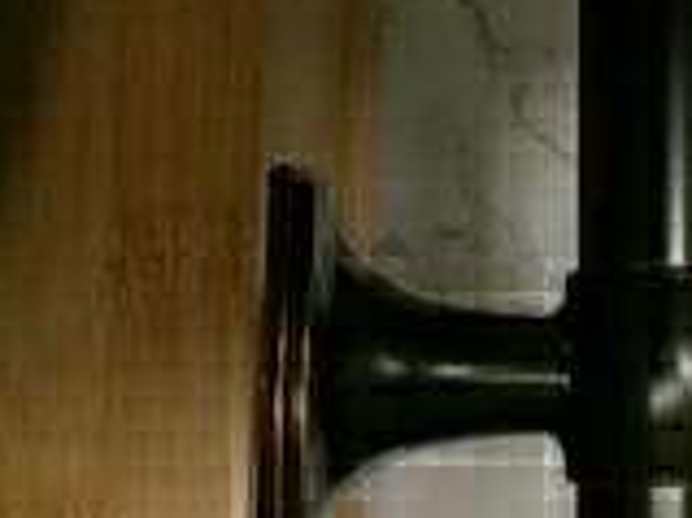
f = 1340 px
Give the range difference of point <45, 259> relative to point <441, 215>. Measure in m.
-0.118

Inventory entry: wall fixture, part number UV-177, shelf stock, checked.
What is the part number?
UV-177

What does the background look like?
Wood-like brown and veined pale grey surfaces

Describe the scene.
A dark, glossy fixture with a flared base extends sideways to a vertical bar on the right. Behind it are a light brown wood-like surface on the left and a pale grey surface with dark veins. The picture is dim and a little blurry.

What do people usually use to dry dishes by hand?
A dish towel

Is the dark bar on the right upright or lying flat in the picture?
It runs upright along the right side of the picture.

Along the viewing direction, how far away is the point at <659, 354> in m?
0.139

